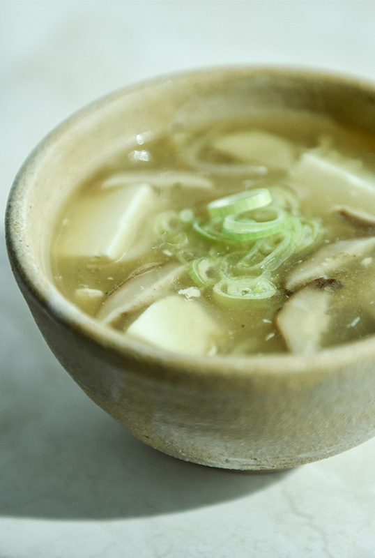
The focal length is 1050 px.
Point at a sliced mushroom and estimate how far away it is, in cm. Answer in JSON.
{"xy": [139, 291], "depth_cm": 24.4}
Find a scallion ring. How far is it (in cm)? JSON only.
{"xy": [240, 202], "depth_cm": 26.7}
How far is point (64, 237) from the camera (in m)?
0.265
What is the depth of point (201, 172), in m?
0.287
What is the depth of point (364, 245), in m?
0.255
